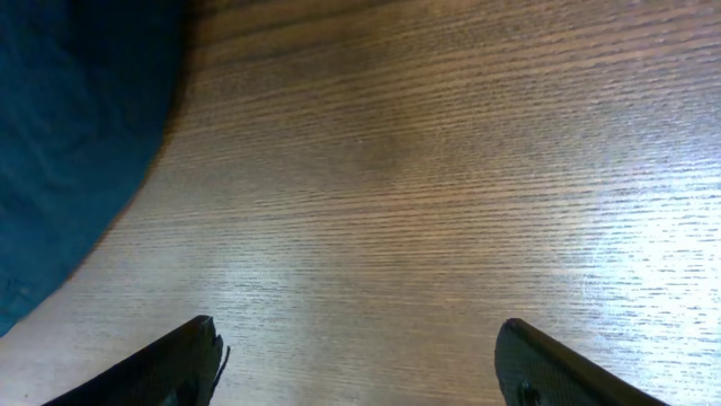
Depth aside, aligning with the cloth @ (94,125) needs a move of 119mm to the left and 35mm up.
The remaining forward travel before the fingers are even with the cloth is 89mm.
